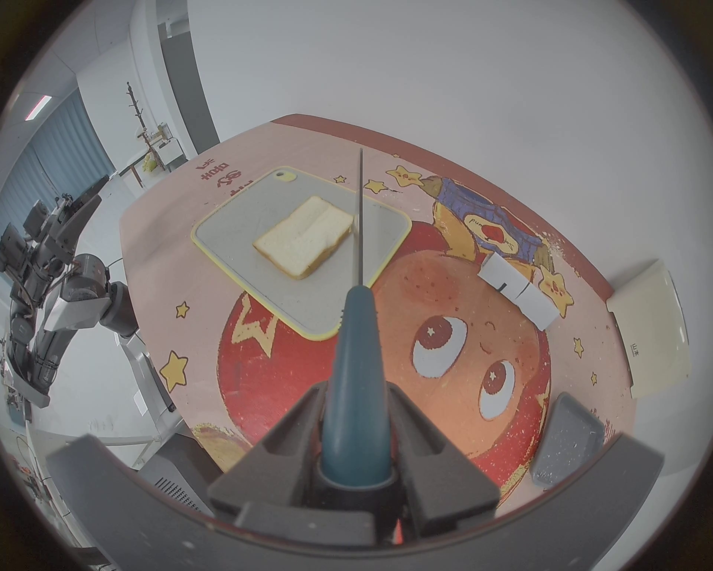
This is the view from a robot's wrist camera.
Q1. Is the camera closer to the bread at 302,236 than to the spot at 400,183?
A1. Yep

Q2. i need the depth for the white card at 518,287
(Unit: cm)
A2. Roughly 18.3cm

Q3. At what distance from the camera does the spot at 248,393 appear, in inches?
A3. Roughly 5.6in

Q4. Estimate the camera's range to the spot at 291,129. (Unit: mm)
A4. Roughly 407mm

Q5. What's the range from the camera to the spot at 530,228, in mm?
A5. Roughly 275mm

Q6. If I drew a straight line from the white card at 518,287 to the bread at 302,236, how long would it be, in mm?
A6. Roughly 257mm

